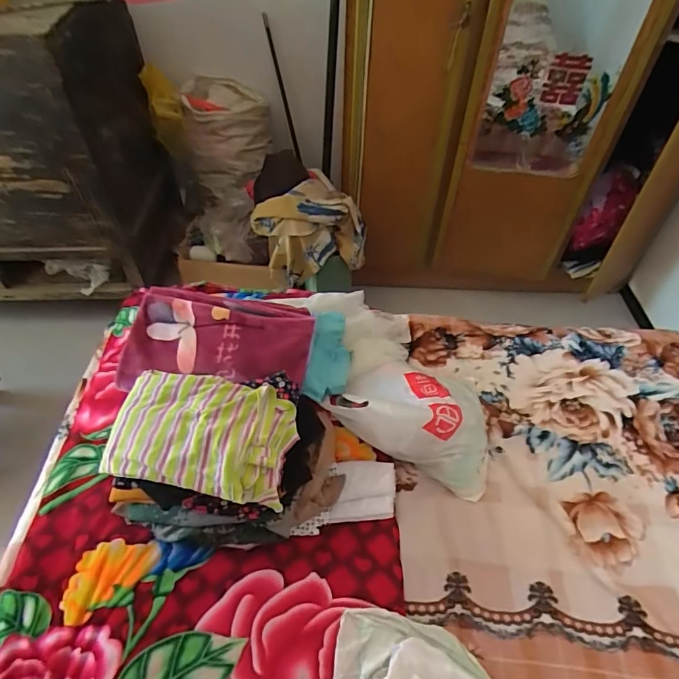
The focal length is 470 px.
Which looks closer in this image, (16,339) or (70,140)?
(70,140)

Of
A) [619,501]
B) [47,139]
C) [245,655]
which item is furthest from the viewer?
[47,139]

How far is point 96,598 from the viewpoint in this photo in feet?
2.357

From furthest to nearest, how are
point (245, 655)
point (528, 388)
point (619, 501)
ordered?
point (528, 388) > point (619, 501) > point (245, 655)

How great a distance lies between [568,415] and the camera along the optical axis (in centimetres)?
99.0

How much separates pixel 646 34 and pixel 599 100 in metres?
0.168

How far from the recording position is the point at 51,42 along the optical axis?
3.978 feet

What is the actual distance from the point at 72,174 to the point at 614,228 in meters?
1.750

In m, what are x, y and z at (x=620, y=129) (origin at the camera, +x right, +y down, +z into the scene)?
(0.847, -0.632, 1.378)

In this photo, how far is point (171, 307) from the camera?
0.908 meters

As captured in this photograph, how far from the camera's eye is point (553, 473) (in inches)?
35.83

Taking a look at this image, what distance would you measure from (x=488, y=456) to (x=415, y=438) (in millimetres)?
206

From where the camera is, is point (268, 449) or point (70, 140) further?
point (70, 140)

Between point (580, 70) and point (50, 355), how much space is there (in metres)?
1.959

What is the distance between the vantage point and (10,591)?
2.454 feet

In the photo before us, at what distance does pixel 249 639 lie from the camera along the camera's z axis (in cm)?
68.2

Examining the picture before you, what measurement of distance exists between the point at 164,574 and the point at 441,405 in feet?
1.730

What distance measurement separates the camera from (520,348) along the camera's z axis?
3.606 ft

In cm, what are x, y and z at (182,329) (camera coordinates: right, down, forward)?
(-29.1, -1.8, 88.0)

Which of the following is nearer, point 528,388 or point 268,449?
point 268,449

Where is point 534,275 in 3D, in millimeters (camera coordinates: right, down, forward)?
(766, -251, 1799)

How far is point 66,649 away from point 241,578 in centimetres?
26.2

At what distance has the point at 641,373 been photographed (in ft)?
3.442
